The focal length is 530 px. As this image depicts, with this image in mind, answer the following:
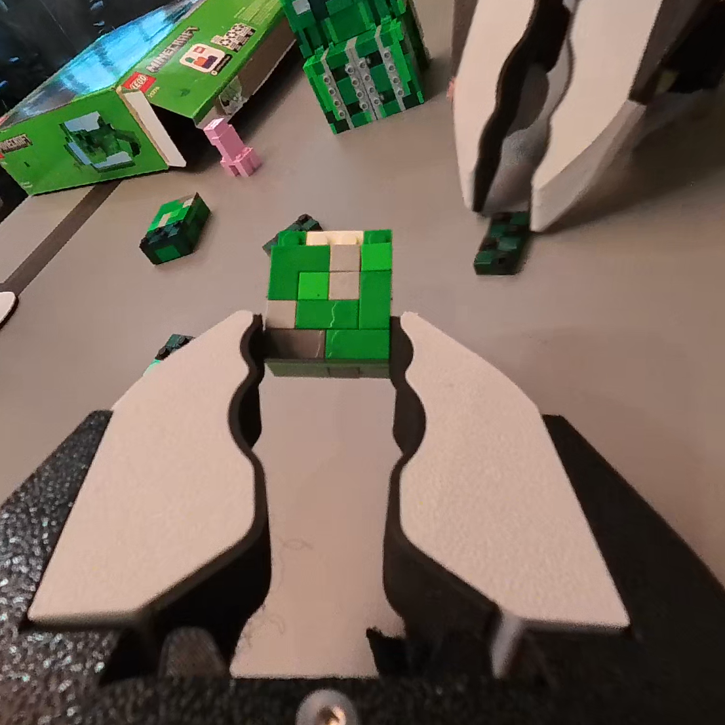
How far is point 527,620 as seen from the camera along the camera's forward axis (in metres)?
0.064

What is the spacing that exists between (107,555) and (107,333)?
0.934 ft

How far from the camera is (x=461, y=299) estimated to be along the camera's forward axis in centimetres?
22.2

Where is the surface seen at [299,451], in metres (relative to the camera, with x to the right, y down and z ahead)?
(-0.025, 0.034, 0.203)

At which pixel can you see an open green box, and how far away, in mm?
(129, 96), 388 mm

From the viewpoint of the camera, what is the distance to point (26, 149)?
0.507m

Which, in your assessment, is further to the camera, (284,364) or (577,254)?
(577,254)

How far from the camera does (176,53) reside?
421 mm

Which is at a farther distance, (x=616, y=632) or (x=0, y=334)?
(x=0, y=334)

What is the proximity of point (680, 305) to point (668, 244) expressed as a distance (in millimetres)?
31

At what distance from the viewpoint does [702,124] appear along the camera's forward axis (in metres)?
0.231

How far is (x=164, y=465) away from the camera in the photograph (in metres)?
0.081

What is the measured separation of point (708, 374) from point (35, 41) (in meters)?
4.130

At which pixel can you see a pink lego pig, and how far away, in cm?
(231,150), 37.1 cm

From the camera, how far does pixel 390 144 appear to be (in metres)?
0.326

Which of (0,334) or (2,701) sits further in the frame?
(0,334)

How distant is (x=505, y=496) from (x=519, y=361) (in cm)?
11.9

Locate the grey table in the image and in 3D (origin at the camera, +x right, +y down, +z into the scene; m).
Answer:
(647,409), at (0.083, 0.014, 0.165)

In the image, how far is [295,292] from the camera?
136mm

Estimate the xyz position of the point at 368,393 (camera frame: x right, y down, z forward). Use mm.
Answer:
(1, 12, 209)
